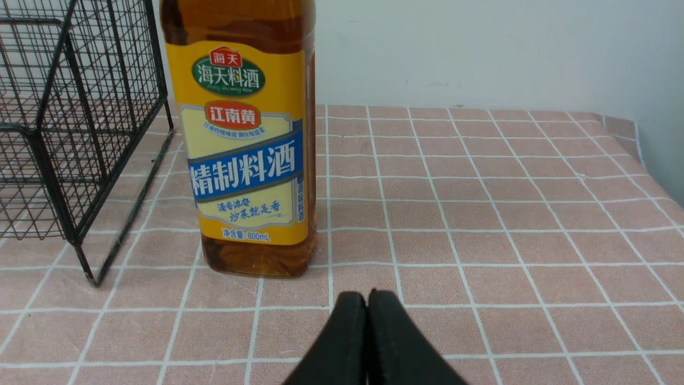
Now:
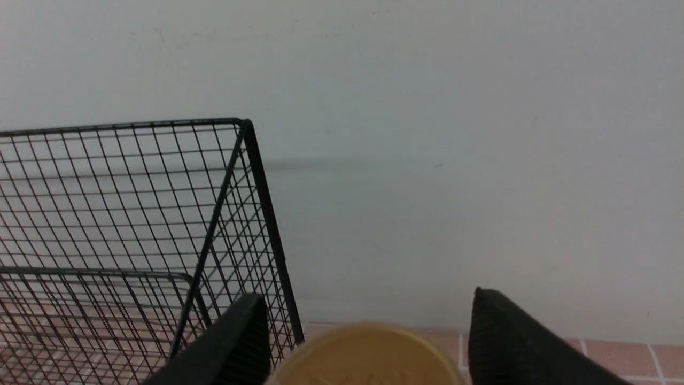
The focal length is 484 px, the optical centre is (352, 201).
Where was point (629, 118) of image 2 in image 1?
out of view
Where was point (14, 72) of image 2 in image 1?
out of view
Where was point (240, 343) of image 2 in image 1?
on the gripper
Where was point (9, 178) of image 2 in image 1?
out of view
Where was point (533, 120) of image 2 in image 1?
out of view
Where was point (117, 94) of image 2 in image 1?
out of view
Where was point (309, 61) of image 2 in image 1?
out of view
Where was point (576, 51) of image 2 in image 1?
out of view
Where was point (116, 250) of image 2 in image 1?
out of view
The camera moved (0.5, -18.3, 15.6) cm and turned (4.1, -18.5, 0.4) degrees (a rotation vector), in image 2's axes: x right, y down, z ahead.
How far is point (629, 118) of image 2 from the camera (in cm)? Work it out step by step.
Same point in image 1: out of view, so can't triangulate
Depth by eye ≈ 32.3 cm
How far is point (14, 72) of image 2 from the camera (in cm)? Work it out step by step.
Same point in image 1: out of view, so can't triangulate
Depth by eye ≈ 39.4 cm
